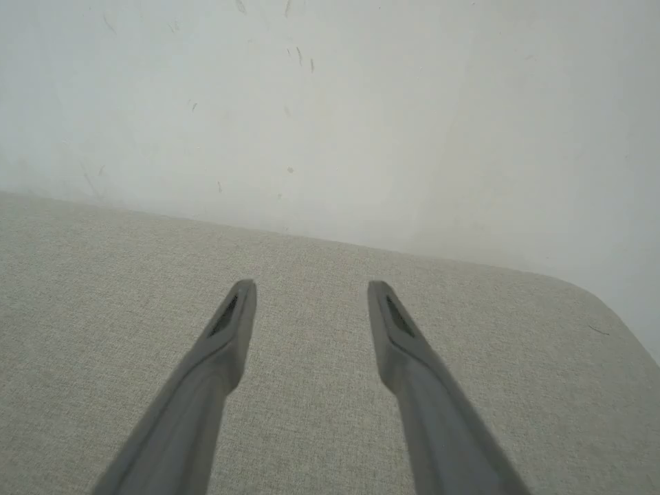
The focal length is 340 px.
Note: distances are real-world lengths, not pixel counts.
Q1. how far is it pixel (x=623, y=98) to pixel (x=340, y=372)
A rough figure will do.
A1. Straight line: 495 millimeters.

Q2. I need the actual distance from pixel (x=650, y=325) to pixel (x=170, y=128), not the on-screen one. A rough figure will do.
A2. ~914 millimeters

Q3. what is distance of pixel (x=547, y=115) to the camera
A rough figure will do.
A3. Somewhere near 457 millimeters.

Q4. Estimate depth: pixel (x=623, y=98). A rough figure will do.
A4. Looks like 434 millimeters.

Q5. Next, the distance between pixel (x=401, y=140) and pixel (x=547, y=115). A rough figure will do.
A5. That's roughly 192 millimeters.

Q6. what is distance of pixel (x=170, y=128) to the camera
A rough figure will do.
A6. Maybe 539 millimeters.

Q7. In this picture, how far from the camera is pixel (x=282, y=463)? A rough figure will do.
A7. Approximately 205 millimeters.

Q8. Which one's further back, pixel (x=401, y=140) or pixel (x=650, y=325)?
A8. The more distant is pixel (x=650, y=325).

